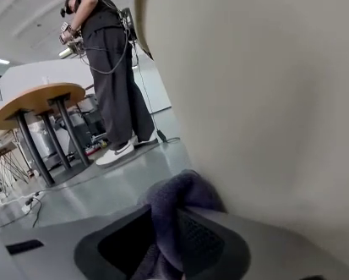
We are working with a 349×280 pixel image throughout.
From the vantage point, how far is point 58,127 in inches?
54.17

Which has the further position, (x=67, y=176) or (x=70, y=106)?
(x=70, y=106)

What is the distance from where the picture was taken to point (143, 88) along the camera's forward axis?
5281 mm

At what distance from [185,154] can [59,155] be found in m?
1.456

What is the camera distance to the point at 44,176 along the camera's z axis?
78.2 centimetres

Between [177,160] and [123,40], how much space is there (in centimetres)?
89.9

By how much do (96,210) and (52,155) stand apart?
1955mm

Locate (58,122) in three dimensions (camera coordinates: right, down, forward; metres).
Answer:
(-1.620, -0.250, 1.379)

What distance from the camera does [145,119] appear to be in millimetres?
1000

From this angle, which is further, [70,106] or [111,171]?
[70,106]

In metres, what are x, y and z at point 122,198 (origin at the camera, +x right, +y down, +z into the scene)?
(-0.206, 0.234, 0.456)

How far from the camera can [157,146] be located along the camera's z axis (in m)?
0.973

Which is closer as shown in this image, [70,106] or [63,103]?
[63,103]

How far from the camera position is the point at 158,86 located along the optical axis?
5396 millimetres

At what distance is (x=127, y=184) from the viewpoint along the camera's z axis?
55.9 cm

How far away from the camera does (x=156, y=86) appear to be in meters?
5.383

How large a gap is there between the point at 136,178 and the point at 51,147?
77.36 inches
